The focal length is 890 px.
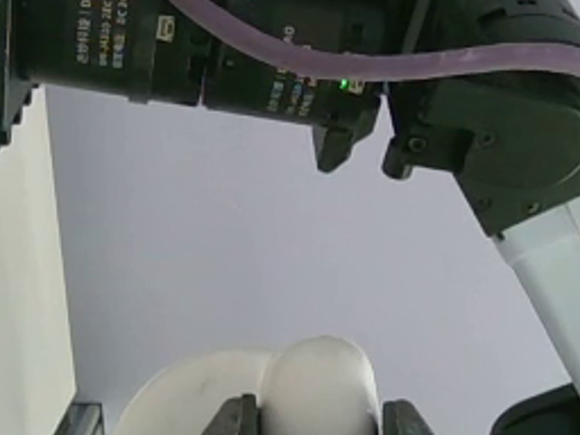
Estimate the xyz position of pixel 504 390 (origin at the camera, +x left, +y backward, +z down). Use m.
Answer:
(-0.205, -0.830, 0.166)

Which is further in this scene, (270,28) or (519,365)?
(519,365)

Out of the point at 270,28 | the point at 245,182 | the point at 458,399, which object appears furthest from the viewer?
the point at 458,399

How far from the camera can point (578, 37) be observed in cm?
26.5

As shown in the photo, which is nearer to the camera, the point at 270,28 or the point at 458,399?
the point at 270,28

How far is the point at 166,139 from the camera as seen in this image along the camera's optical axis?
2.534 ft

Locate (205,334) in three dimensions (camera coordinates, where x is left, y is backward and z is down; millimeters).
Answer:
(78, -818, 108)

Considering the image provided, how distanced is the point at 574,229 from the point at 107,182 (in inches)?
21.51

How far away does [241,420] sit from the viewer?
0.411ft

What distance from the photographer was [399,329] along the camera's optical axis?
2.676 feet

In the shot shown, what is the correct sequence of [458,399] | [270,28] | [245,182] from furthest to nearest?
1. [458,399]
2. [245,182]
3. [270,28]

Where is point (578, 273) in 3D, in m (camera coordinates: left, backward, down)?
(-0.103, -0.310, 0.020)

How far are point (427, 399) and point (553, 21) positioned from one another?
615 millimetres

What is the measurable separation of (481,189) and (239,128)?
0.500 metres

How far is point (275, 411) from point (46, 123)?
0.613 metres

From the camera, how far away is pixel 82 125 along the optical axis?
0.769m

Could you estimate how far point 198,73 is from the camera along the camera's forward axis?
266 mm

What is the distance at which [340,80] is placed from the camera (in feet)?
0.852

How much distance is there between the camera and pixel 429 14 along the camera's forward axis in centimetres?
26.0

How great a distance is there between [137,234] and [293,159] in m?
0.154

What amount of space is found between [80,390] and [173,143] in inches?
9.89

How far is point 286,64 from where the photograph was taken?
0.831 feet
